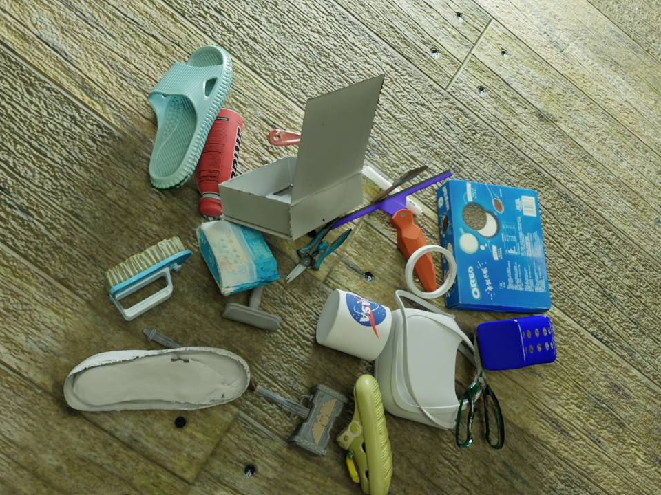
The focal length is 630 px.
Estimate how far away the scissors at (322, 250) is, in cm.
105.9
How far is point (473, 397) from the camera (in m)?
1.065
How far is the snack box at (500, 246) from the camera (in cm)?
116.7
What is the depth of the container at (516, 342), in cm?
108.2
